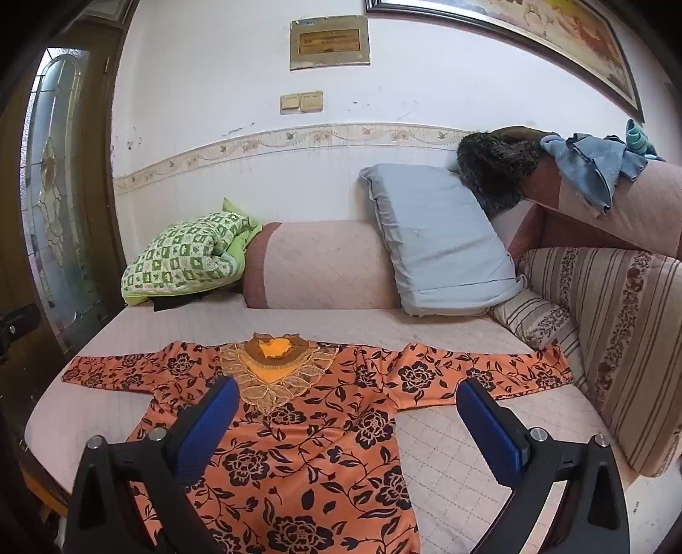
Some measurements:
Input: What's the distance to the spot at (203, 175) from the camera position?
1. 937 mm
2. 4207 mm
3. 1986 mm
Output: 1. 937 mm
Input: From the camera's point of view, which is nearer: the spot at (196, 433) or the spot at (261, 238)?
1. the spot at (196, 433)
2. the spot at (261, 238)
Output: 1. the spot at (196, 433)
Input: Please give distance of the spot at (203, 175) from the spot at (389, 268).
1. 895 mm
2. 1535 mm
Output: 1. 895 mm
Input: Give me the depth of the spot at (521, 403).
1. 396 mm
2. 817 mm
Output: 1. 396 mm
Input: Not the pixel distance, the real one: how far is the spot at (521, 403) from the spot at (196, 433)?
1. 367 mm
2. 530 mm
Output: 2. 530 mm
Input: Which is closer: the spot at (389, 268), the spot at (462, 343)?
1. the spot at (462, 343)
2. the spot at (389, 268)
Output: 1. the spot at (462, 343)
